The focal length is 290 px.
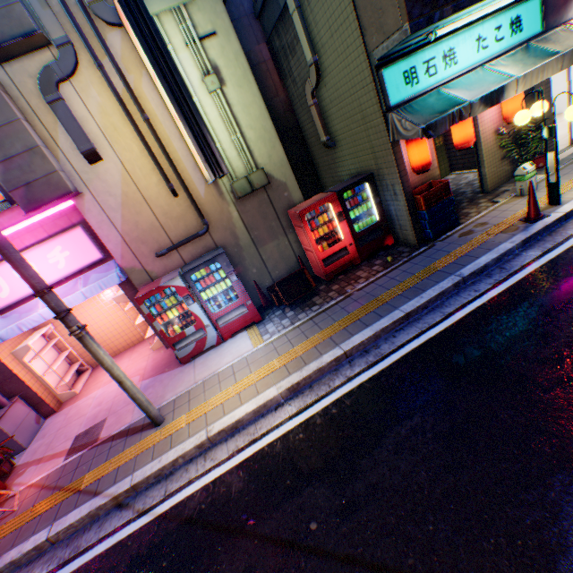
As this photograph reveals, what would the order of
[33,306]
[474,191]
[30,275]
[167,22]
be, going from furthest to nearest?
[474,191] → [33,306] → [167,22] → [30,275]

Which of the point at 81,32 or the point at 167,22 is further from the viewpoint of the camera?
the point at 167,22

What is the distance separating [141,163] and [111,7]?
2.79 meters

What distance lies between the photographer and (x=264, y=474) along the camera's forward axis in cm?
402

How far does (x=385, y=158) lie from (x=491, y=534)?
22.3 ft

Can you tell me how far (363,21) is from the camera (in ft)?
18.0

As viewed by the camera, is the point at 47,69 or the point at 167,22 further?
the point at 167,22

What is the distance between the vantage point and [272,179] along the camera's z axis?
7.59 meters

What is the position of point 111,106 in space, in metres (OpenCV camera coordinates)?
(-3.76, -3.88, 6.16)

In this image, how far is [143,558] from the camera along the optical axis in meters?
3.74

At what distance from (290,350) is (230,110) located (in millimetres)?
5793

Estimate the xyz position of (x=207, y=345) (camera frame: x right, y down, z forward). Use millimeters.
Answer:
(-2019, 1494, 7301)

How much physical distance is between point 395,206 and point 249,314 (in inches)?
185

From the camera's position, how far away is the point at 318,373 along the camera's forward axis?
16.9ft

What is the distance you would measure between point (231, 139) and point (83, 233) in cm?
428

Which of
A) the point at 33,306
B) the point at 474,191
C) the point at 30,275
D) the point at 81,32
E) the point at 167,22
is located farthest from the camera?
the point at 474,191

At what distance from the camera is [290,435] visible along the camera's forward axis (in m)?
4.39

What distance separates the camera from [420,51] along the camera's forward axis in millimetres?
5922

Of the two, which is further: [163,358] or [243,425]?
[163,358]

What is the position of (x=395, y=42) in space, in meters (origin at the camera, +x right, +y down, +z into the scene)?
(1.95, -4.36, 5.12)

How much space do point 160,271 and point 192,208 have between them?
1.82 m

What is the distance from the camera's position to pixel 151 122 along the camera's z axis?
645cm

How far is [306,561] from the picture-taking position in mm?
2980
